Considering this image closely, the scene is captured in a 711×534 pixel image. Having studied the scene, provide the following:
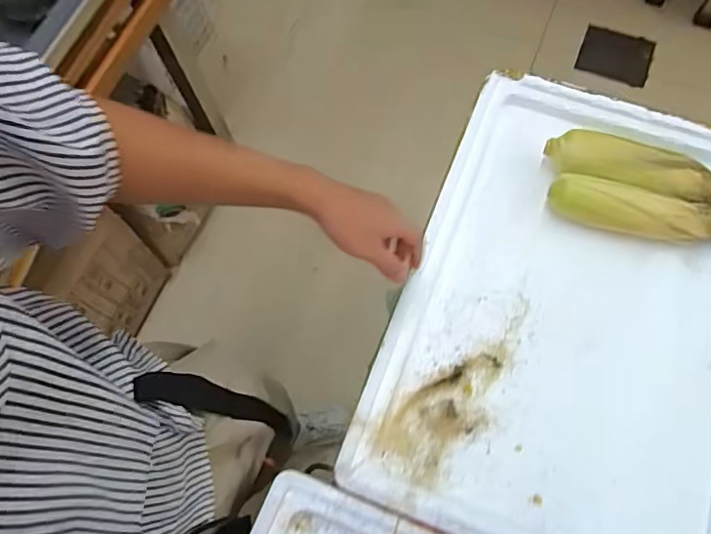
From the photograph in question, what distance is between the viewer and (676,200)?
656mm

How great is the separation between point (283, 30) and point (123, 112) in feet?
6.358

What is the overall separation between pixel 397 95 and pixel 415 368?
1.671 meters

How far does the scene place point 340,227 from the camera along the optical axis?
0.504m

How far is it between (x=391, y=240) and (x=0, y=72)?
0.327m

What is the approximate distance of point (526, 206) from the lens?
72.4 centimetres

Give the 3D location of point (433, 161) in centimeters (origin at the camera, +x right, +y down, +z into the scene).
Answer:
(30.4, -40.0, 211.2)

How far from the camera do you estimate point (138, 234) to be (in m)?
1.351

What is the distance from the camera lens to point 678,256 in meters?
0.663

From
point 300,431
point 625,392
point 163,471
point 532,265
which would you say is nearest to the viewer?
point 163,471

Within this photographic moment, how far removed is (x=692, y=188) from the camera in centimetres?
65.9

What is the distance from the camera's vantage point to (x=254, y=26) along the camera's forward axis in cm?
222.7

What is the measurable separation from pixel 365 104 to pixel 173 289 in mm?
1099

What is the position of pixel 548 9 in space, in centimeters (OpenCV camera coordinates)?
(64.0, -84.5, 181.3)

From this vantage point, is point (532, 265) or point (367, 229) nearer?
point (367, 229)

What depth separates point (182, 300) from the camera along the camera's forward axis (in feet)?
4.920

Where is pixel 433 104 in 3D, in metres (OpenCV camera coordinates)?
(0.298, -0.602, 2.077)

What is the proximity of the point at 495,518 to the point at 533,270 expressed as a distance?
0.298m

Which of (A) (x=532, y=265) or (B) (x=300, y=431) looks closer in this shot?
(A) (x=532, y=265)

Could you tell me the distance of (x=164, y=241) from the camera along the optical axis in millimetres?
1430

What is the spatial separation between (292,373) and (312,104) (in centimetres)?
121.7

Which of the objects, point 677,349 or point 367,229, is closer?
point 367,229

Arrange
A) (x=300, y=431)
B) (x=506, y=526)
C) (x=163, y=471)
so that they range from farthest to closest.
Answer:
1. (x=300, y=431)
2. (x=506, y=526)
3. (x=163, y=471)
